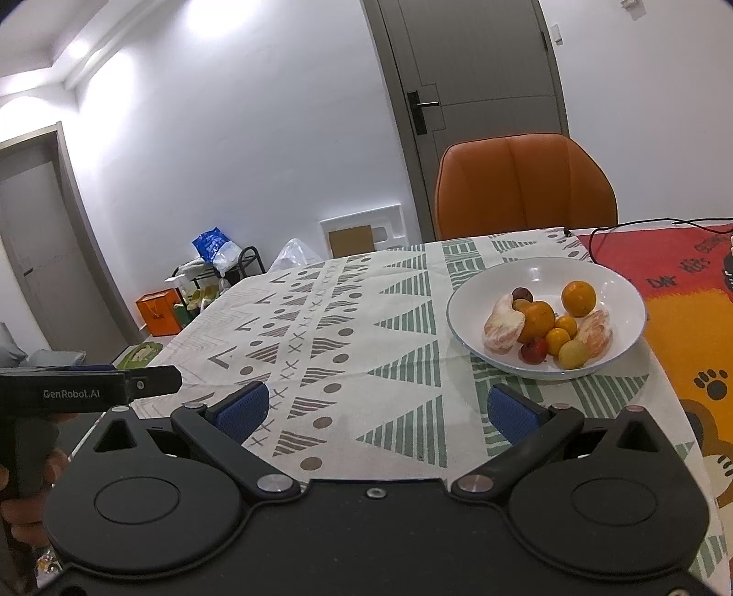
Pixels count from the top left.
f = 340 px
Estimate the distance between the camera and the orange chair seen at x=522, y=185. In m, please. 0.772 m
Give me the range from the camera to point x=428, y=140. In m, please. 1.559 m
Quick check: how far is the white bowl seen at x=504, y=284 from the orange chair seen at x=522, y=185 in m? 0.527 m
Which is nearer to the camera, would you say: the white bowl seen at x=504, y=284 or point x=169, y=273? The white bowl seen at x=504, y=284
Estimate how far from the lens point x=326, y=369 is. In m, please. 0.364 m
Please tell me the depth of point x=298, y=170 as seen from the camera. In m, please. 1.740 m
